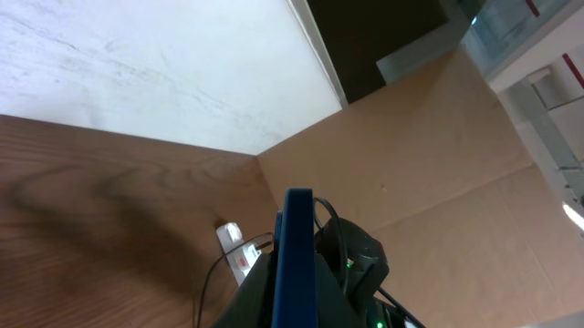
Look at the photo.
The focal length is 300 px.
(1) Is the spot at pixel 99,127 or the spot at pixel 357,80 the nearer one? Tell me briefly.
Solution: That's the spot at pixel 99,127.
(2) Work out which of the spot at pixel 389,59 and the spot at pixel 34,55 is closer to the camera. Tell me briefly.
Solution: The spot at pixel 34,55 is closer to the camera.
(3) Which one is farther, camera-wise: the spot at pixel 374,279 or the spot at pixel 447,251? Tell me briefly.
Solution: The spot at pixel 447,251, I'd say.
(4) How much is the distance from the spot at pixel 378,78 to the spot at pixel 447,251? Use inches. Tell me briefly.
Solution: Just about 23.6 in.
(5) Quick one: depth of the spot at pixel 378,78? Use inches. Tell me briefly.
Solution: Around 40.2 in.
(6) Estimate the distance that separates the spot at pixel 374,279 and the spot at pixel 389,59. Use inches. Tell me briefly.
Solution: Roughly 35.1 in.
